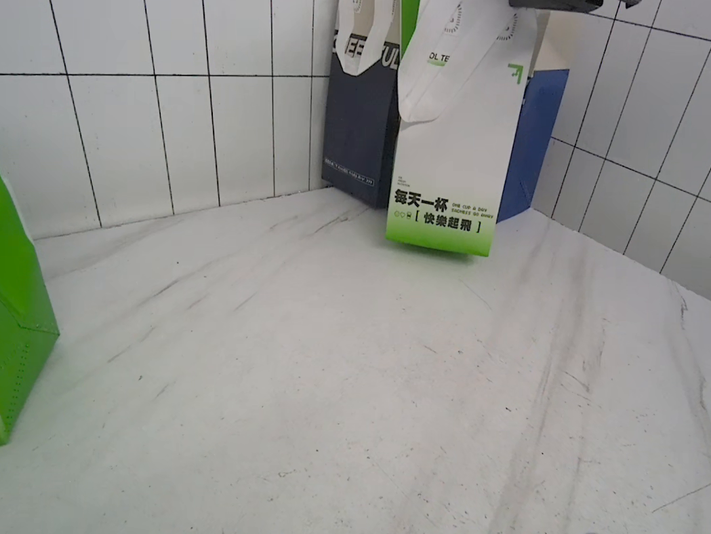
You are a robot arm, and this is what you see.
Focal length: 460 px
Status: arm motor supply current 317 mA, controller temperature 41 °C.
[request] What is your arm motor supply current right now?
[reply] My arm motor supply current is 317 mA.
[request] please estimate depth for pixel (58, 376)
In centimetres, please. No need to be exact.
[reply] About 34 centimetres from the camera.
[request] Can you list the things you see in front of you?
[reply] I see several paper bags in white, green and blue, a bright green object at the left edge, a white marbled counter, white wall tiles and part of something dark at the top.
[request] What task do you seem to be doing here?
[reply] I seem to be handling paper carrier bags on a counter, perhaps picking one up or putting one down.
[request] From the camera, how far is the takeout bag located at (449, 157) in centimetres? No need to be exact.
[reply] That's 50 centimetres.
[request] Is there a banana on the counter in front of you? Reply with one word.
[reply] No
